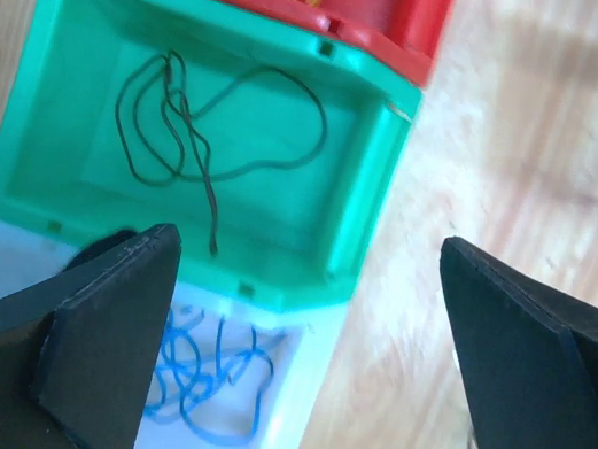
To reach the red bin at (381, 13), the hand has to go right.
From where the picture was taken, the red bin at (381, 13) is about 284 mm away.
